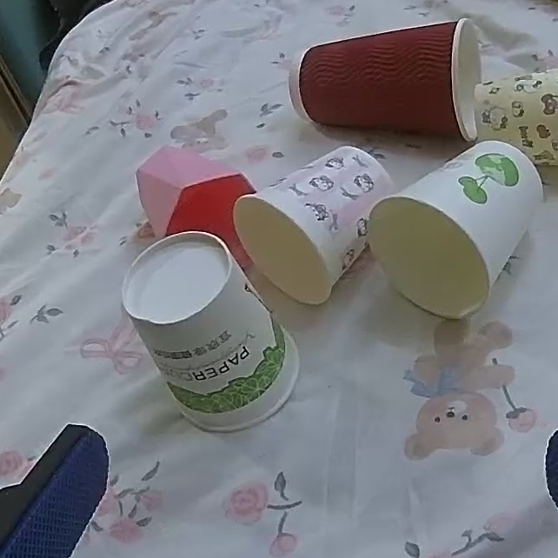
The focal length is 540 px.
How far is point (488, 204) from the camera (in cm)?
23.9
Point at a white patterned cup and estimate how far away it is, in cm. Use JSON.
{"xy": [318, 221], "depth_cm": 26.2}
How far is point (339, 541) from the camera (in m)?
0.206
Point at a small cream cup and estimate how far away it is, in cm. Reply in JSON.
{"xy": [535, 116], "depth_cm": 29.1}
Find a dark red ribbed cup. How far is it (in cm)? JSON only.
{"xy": [388, 86], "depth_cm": 33.5}
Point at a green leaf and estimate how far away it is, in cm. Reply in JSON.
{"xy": [457, 238], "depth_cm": 22.9}
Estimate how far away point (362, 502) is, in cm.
21.7
